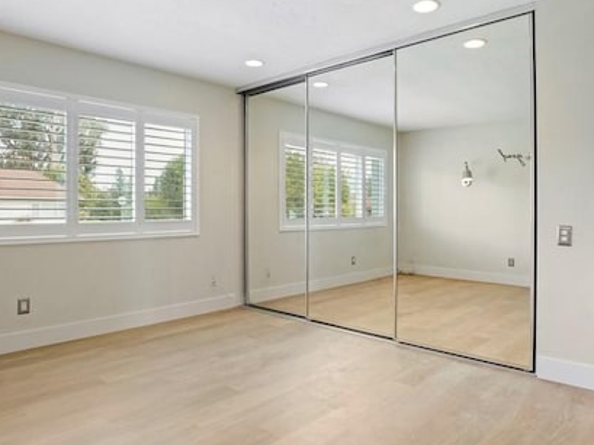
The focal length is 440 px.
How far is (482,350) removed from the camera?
3403 mm

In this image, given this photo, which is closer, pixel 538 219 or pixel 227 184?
pixel 538 219

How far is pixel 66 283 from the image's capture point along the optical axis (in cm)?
394

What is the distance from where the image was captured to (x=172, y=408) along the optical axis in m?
2.57

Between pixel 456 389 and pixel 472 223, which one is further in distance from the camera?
pixel 472 223

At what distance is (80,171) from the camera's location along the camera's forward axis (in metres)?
3.99

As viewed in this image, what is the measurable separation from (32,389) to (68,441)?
0.86 m

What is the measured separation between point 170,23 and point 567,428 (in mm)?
3654

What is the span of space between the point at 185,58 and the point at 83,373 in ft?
9.16

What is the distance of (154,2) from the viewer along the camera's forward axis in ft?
9.82

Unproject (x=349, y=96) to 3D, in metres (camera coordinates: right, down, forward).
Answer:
(0.57, -1.36, 4.71)

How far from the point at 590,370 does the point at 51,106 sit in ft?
14.8

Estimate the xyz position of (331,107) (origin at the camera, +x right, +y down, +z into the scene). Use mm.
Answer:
(404, -1301, 4960)

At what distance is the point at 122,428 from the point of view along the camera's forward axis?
2354 millimetres

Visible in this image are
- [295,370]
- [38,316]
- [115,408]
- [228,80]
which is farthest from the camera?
[228,80]

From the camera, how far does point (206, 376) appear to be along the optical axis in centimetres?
305

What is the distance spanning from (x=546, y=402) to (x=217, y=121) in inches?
159

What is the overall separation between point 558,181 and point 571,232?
34 centimetres

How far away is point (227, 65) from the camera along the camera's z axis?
4318 millimetres

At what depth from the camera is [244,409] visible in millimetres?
2533

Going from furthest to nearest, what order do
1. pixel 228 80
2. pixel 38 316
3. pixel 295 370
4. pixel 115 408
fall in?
pixel 228 80
pixel 38 316
pixel 295 370
pixel 115 408

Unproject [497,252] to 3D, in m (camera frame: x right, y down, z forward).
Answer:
(1.70, 0.26, 3.66)

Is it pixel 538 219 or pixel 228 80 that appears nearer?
pixel 538 219
